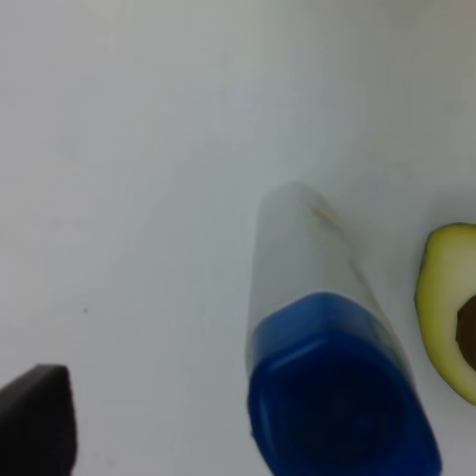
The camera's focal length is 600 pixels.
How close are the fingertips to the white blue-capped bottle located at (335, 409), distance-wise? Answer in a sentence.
From the fingertips, the distance to the white blue-capped bottle located at (335, 409) comes to 0.005 metres.

